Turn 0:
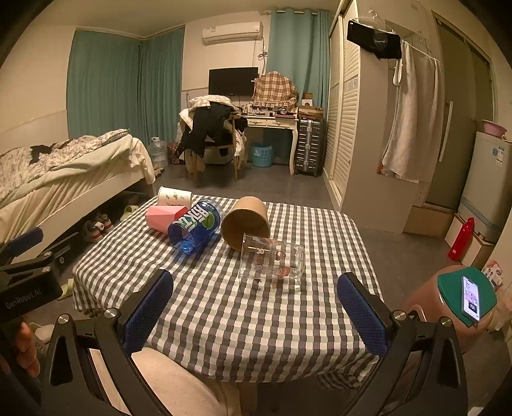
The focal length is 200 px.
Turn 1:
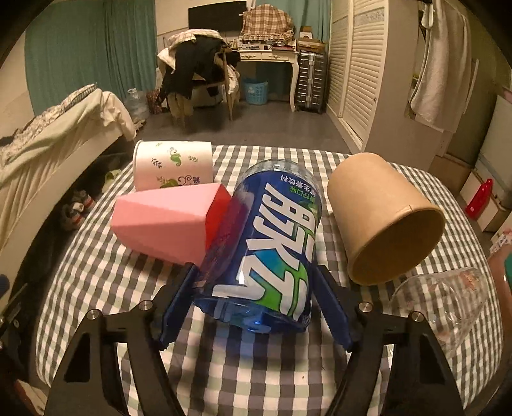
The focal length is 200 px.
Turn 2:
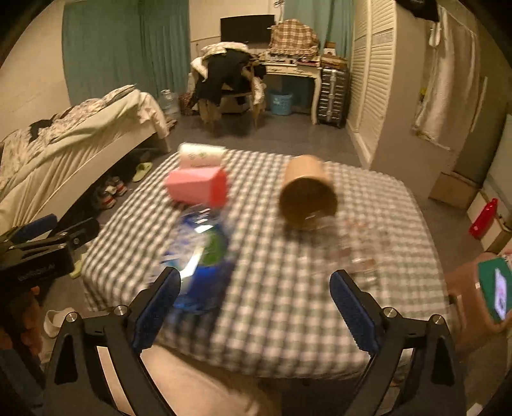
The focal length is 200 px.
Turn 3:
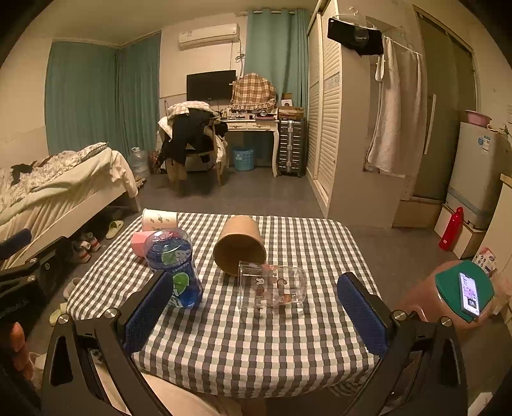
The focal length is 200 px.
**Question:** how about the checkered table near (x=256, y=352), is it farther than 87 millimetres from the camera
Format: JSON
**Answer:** {"estimate": true}

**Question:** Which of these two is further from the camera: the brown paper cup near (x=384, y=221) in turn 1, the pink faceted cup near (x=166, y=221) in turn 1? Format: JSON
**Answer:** {"estimate": "pink faceted cup"}

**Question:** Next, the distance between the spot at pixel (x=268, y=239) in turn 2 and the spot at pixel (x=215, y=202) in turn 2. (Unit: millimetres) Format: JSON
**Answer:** {"estimate_mm": 97}

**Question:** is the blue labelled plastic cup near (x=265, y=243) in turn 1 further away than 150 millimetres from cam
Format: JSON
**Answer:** {"estimate": false}

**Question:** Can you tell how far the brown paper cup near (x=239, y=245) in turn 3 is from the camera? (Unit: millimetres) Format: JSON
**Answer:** {"estimate_mm": 359}

